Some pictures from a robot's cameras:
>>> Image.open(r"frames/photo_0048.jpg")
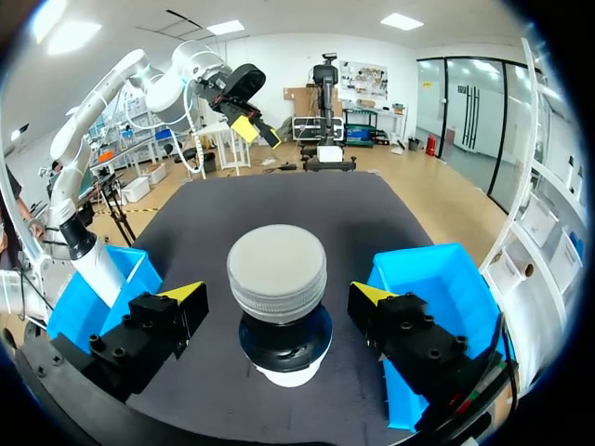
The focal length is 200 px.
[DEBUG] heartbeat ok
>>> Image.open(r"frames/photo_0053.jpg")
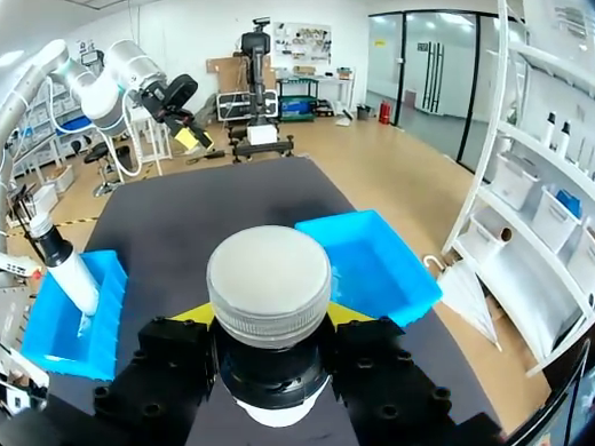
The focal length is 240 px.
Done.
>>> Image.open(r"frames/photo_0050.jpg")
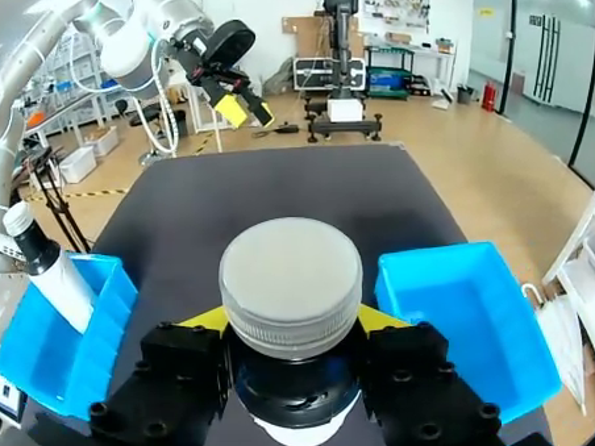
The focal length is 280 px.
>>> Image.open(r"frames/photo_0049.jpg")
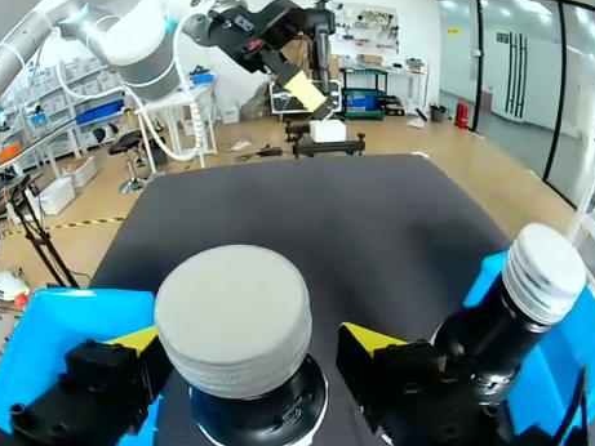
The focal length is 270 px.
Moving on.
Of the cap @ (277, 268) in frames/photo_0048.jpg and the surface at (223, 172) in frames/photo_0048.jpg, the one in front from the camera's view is the cap @ (277, 268) in frames/photo_0048.jpg.
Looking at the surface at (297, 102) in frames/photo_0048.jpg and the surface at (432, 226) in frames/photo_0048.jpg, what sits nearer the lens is the surface at (432, 226) in frames/photo_0048.jpg.
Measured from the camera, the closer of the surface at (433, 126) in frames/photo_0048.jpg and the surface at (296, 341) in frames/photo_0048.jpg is the surface at (296, 341) in frames/photo_0048.jpg.
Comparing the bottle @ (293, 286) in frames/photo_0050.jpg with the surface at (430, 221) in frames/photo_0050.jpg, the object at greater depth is the surface at (430, 221) in frames/photo_0050.jpg.
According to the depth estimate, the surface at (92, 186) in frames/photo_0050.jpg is 2.05 m from the camera.
